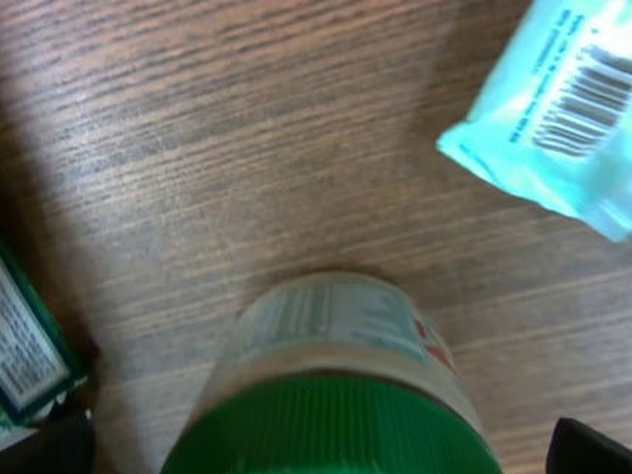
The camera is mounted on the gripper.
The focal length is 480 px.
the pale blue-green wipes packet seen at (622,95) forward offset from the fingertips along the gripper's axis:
33 mm
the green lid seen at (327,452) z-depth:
62 mm
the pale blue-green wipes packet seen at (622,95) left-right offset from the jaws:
Right: 63 mm
